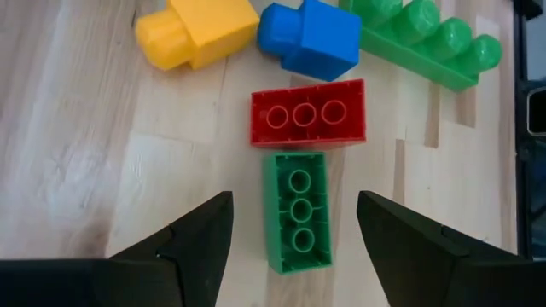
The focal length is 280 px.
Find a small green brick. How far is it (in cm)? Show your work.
Location: (298, 223)
Endpoints: (293, 153), (300, 270)
Size in pixels = sqrt((300 - 293)**2 + (270 - 153)**2) = 117 px
Actual size ~ 6.3 cm
Depth = focal length * actual size / size in pixels = 280 * 6.3 / 117 = 15.1 cm
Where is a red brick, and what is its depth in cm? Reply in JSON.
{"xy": [309, 112], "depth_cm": 15.6}
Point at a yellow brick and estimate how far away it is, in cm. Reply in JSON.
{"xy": [198, 33], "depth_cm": 13.3}
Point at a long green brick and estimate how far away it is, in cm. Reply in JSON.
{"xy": [422, 43], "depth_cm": 19.9}
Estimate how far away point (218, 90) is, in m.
0.165
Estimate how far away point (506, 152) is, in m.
0.251
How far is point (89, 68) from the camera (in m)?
0.142
